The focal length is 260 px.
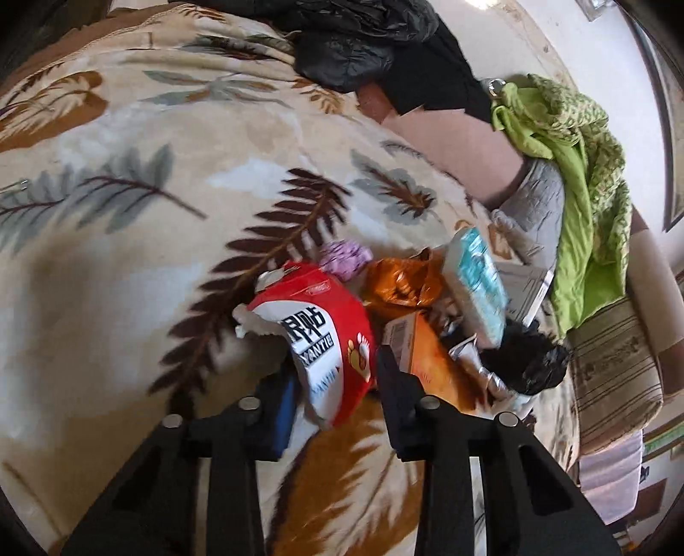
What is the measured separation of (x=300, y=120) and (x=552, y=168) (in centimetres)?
70.2

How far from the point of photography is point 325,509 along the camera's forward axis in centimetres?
9.8

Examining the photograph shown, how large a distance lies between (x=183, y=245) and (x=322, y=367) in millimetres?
95

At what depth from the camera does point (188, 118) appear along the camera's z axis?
0.130 m

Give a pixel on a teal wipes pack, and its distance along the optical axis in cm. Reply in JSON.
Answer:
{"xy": [475, 282], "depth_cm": 14.6}

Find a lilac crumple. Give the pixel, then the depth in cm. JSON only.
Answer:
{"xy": [344, 254], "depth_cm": 17.0}

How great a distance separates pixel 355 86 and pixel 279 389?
0.487 meters

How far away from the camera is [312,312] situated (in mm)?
104

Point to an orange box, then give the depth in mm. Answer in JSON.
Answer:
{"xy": [420, 347], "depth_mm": 137}

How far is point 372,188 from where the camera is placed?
268 mm

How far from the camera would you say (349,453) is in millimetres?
123

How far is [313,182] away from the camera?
21.0cm

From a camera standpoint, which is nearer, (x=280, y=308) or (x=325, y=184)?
(x=280, y=308)

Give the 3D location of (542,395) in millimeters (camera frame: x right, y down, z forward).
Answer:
(339, 185, 317)

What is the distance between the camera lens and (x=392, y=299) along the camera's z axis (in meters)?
0.162

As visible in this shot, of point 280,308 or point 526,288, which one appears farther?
point 526,288

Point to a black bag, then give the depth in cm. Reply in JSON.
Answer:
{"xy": [530, 355], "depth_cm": 14.6}

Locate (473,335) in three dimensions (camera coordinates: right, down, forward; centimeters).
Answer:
(8.9, 3.3, 15.9)

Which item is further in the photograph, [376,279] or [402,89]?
[402,89]

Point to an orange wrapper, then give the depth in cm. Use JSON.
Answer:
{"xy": [401, 280], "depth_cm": 16.3}

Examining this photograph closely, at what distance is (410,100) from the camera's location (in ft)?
1.390

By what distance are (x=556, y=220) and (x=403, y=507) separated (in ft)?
2.399
